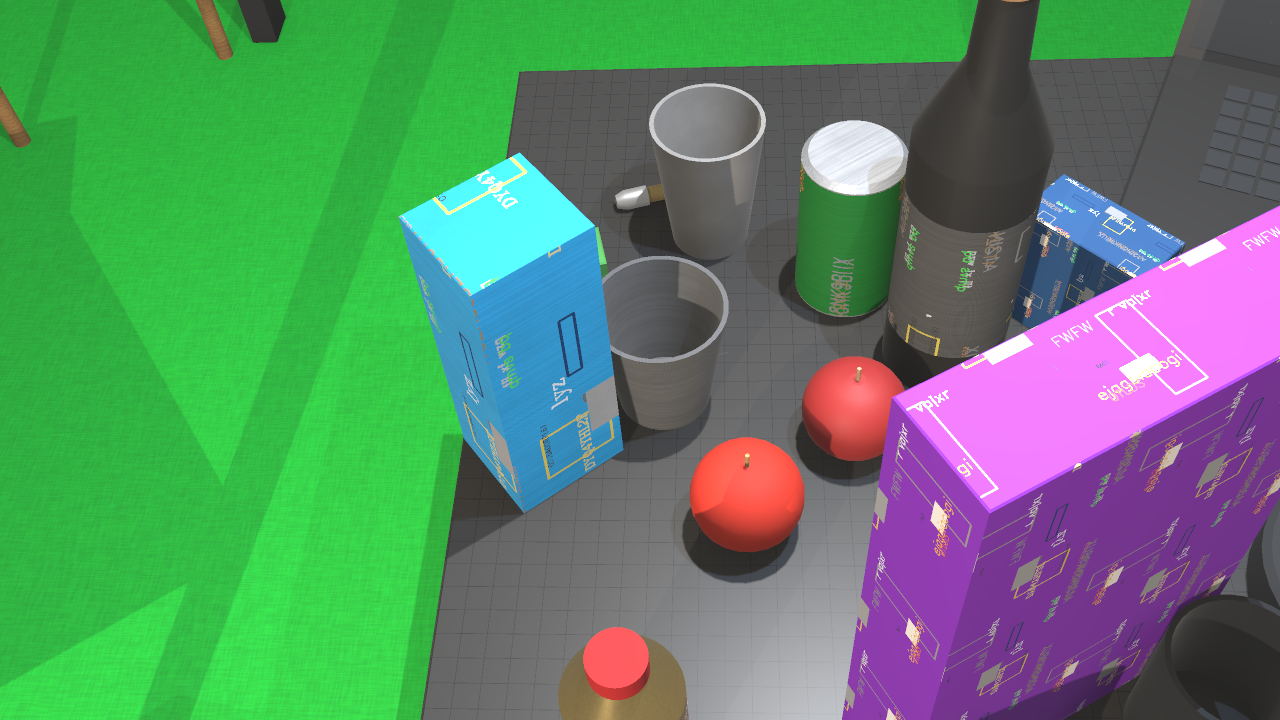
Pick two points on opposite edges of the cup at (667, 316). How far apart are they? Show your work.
Real span: about 10.8 cm
Edge pixels: (660, 256), (682, 426)
Span in the image = sqrt((682 - 660)^2 + (426 - 256)^2) = 171 px
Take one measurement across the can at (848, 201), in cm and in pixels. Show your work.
Real span: about 13.0 cm
Edge pixels: (833, 315), (859, 121)
Span in the image = sqrt((859 - 833)^2 + (315 - 121)^2) = 196 px
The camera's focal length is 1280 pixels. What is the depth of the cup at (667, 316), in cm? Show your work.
Distance from the camera = focal length * real span / span in the image = 1280 * 10.8 / 171 = 80.8 cm
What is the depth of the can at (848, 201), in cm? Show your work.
Distance from the camera = focal length * real span / span in the image = 1280 * 13.0 / 196 = 84.9 cm
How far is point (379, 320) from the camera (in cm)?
192.3
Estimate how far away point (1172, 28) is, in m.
2.228
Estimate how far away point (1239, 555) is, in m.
0.622
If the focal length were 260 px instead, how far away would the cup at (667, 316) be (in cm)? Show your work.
Distance from the camera = focal length * real span / span in the image = 260 * 10.8 / 171 = 16.4 cm
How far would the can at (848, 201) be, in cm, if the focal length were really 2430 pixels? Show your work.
Distance from the camera = focal length * real span / span in the image = 2430 * 13.0 / 196 = 161.2 cm
